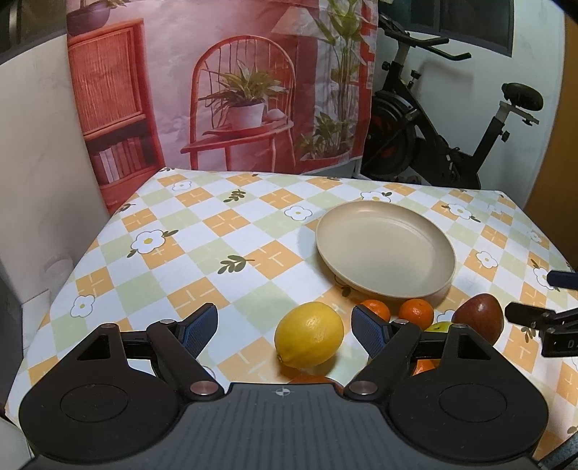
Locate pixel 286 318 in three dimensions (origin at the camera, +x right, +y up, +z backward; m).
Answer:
(0.003, -0.063, -0.226)

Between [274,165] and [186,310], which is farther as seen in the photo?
[274,165]

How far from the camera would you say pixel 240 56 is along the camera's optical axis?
0.70 m

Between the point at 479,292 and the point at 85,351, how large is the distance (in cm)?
40.2

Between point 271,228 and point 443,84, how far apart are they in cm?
144.0

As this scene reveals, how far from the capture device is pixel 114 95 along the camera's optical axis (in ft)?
1.73

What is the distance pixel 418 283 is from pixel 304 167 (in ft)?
3.05

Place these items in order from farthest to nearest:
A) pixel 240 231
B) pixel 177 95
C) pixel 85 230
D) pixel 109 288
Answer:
1. pixel 85 230
2. pixel 177 95
3. pixel 240 231
4. pixel 109 288

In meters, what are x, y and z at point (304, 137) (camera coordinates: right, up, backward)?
(0.086, 0.444, -1.059)

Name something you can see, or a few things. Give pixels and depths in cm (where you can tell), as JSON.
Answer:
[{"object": "exercise bike", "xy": [445, 164]}, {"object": "yellow lemon", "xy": [309, 334], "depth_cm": 20.9}, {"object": "white wall", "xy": [37, 163]}, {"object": "printed backdrop", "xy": [235, 90], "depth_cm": 76.2}, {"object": "apple", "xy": [479, 316], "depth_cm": 20.6}]

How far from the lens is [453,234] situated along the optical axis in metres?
0.39

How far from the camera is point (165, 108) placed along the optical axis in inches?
25.60

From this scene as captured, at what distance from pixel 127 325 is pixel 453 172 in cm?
134.7

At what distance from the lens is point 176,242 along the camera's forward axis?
1.207 ft

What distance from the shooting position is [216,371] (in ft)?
0.75

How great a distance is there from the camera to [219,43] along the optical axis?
0.63 m

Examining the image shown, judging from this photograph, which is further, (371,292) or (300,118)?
(300,118)

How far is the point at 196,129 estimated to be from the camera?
759 mm
